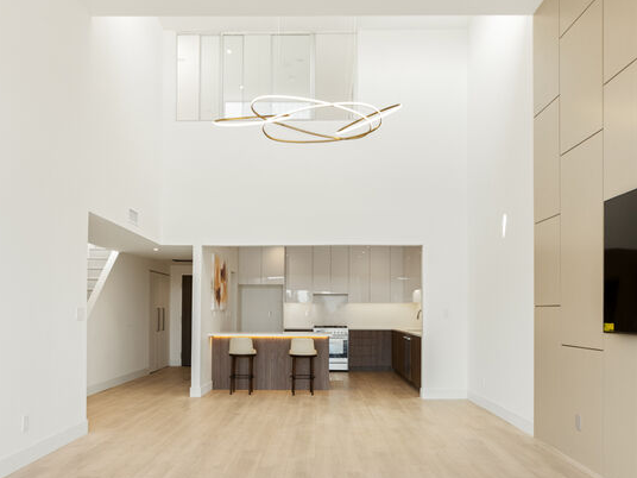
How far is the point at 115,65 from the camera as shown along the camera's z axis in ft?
22.9

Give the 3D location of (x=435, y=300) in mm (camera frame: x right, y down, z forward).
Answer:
(1666, 895, 8728)

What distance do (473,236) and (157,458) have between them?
530cm

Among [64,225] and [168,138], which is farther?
[168,138]

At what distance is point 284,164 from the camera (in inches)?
359

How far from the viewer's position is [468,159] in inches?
348

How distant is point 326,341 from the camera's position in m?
9.29

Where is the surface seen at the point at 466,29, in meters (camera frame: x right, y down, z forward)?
(2.11, -2.95, 9.09)

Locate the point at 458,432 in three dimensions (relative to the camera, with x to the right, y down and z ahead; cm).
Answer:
(141, 196, 606)

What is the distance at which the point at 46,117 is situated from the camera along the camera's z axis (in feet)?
16.7

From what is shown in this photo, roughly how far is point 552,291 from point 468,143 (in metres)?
3.91

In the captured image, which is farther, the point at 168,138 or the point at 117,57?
the point at 168,138

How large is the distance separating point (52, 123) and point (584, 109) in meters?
4.27

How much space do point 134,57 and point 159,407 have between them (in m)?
4.31

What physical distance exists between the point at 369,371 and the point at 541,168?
7616 mm

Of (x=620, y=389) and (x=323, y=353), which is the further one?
(x=323, y=353)

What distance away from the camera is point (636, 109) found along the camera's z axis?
158 inches

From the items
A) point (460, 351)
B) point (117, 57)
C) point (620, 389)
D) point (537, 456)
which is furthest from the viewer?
point (460, 351)

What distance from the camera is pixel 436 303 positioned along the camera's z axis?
872 cm

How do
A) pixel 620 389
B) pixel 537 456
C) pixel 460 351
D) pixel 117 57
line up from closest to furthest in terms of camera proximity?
pixel 620 389, pixel 537 456, pixel 117 57, pixel 460 351

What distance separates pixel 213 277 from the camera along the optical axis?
962 centimetres

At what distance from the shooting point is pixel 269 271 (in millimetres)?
12498

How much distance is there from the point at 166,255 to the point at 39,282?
5.89m
